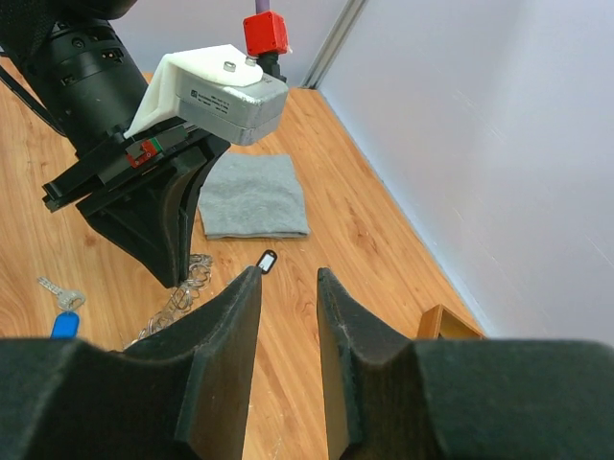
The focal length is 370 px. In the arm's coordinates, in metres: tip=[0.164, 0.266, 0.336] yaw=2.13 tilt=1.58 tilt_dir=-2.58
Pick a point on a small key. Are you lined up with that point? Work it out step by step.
Small key: pixel (69, 299)
Where the gripper would land if lowered straight down: (145, 438)
Gap right in the image ~ -0.113 m
Gap up in the image ~ 0.124 m
Image right, in the arm's axes = (cos(yaw), sin(yaw)) = (cos(2.13), sin(2.13)) = (-0.531, 0.848)
Image up, in the arm's axes = (-sin(yaw), cos(yaw)) = (-0.848, -0.531)
Move = gap right * image right + gap up * image up = -0.113 * (-0.531, 0.848) + 0.124 * (-0.848, -0.531) = (-0.045, -0.162) m
Target = tip + move = (0.164, 0.266) + (-0.045, -0.162) = (0.119, 0.104) m
Distance to move = sqrt((-0.045)**2 + (-0.162)**2) = 0.168 m
Lined up (within 0.02 m)? 0.168 >= 0.02, so no
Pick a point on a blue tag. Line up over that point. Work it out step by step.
Blue tag: pixel (67, 321)
Where the gripper would land if lowered straight down: (145, 438)
Gap right in the image ~ -0.106 m
Gap up in the image ~ 0.098 m
Image right, in the arm's axes = (cos(yaw), sin(yaw)) = (cos(2.13), sin(2.13)) = (-0.531, 0.848)
Image up, in the arm's axes = (-sin(yaw), cos(yaw)) = (-0.848, -0.531)
Move = gap right * image right + gap up * image up = -0.106 * (-0.531, 0.848) + 0.098 * (-0.848, -0.531) = (-0.027, -0.142) m
Target = tip + move = (0.164, 0.266) + (-0.027, -0.142) = (0.137, 0.124) m
Distance to move = sqrt((-0.027)**2 + (-0.142)**2) = 0.145 m
Lined up before the move (within 0.02 m)? 0.145 >= 0.02, so no
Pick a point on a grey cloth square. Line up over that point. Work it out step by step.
Grey cloth square: pixel (250, 198)
Where the gripper would land if lowered straight down: (145, 438)
Gap right in the image ~ 0.064 m
Gap up in the image ~ 0.330 m
Image right, in the arm's axes = (cos(yaw), sin(yaw)) = (cos(2.13), sin(2.13)) = (-0.531, 0.848)
Image up, in the arm's axes = (-sin(yaw), cos(yaw)) = (-0.848, -0.531)
Move = gap right * image right + gap up * image up = 0.064 * (-0.531, 0.848) + 0.330 * (-0.848, -0.531) = (-0.314, -0.121) m
Target = tip + move = (0.164, 0.266) + (-0.314, -0.121) = (-0.150, 0.145) m
Distance to move = sqrt((-0.314)**2 + (-0.121)**2) = 0.337 m
Lined up before the move (within 0.02 m)? 0.337 >= 0.02, so no
